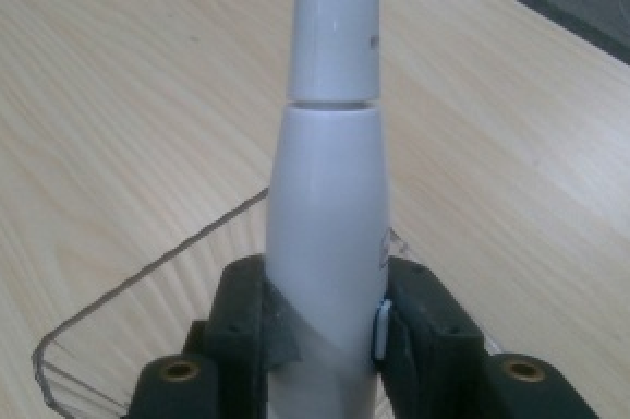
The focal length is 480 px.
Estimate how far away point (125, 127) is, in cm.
29.1
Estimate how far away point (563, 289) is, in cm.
23.5
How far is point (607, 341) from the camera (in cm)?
22.2
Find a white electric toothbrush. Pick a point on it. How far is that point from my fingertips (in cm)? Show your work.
Where the fingertips would meet: pixel (315, 289), depth ≈ 11.2 cm
White electric toothbrush: pixel (328, 188), depth ≈ 8.1 cm
Forward = object depth - fingertip depth = 8.1 - 11.2 = -3.1 cm
Right of the fingertips ≈ 0.0 cm
Down from the fingertips ≈ -1.9 cm
Straight-line distance = √(forward² + right² + down²) = √((-3.1)² + 0.0² + (-1.9)²) = 3.6 cm
